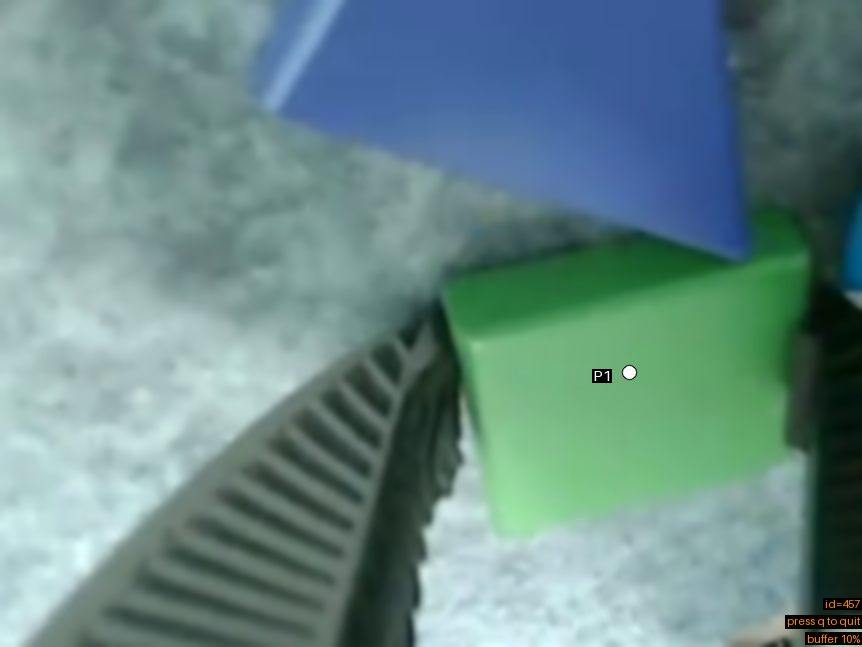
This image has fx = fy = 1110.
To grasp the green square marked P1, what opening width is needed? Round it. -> 3 centimetres.
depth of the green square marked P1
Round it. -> 11 centimetres.
